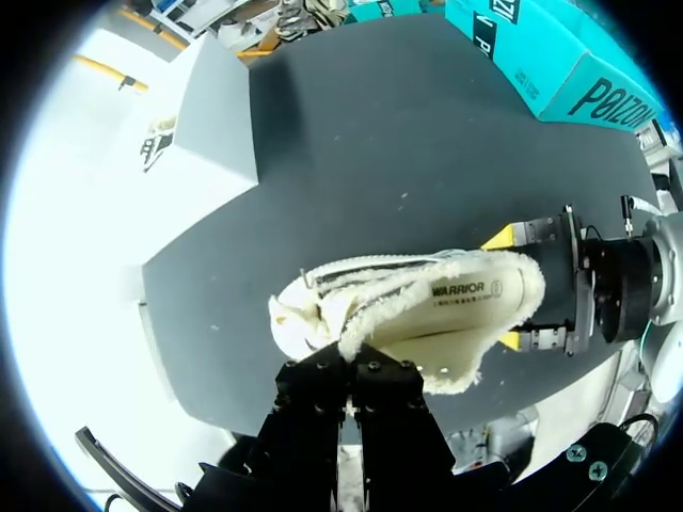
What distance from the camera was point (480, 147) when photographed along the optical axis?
0.200 metres

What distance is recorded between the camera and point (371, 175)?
0.233 m

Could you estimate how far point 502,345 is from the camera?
0.635 ft

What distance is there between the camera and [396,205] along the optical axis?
226 mm

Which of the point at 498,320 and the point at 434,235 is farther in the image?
the point at 434,235

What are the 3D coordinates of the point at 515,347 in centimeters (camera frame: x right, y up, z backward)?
(15.8, -8.0, -15.7)

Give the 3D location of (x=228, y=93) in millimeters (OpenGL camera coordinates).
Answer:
(-166, 237, -217)

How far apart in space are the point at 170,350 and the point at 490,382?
550 mm

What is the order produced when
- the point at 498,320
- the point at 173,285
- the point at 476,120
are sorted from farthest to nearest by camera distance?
the point at 173,285 > the point at 476,120 > the point at 498,320

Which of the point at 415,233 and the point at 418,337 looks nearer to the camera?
the point at 418,337

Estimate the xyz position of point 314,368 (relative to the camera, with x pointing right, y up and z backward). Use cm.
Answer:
(-1.3, -4.3, -8.4)

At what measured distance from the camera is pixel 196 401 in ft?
1.050

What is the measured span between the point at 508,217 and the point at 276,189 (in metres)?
0.272

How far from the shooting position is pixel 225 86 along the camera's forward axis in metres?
0.209

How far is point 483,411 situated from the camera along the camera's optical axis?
0.639ft

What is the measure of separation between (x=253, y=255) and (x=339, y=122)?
0.200 metres

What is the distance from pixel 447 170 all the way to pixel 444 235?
72 millimetres

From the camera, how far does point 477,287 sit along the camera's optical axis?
0.603 feet

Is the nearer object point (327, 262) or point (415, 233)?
point (415, 233)

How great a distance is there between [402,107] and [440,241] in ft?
0.557

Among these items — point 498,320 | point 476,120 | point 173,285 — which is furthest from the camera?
point 173,285

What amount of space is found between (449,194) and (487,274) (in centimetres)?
9.1

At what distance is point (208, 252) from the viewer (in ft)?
0.949
